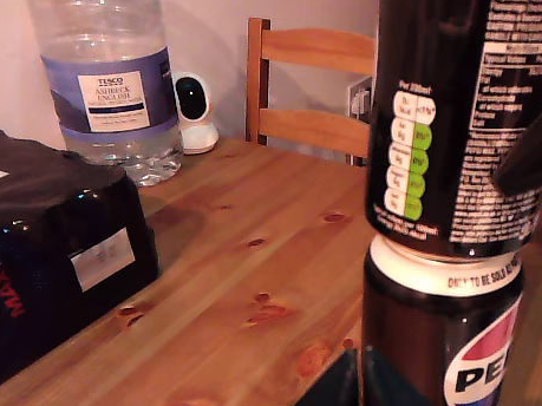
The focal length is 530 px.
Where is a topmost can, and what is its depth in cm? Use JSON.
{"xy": [482, 35], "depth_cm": 14.0}
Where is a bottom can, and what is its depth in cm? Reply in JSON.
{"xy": [437, 318], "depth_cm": 19.0}
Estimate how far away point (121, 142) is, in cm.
68.8
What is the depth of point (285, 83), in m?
1.185
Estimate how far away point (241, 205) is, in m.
0.704
